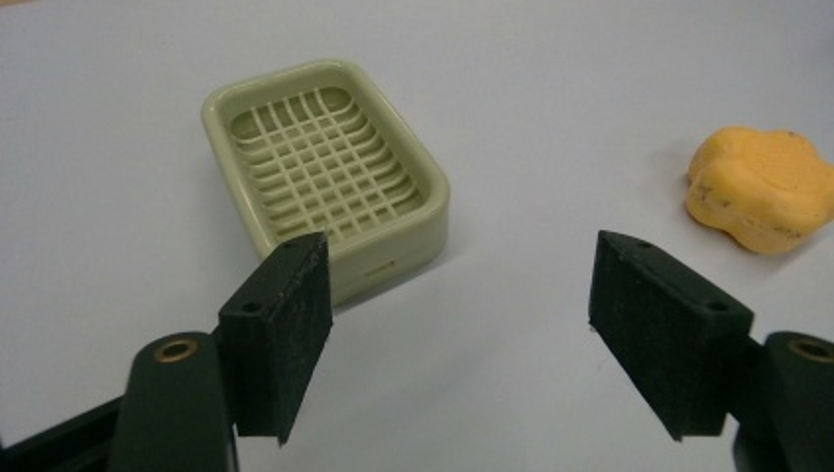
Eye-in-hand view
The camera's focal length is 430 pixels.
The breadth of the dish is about 0.084 meters.
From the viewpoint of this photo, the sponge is 0.188 meters away.
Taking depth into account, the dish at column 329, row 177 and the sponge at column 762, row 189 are 0.195 meters apart.
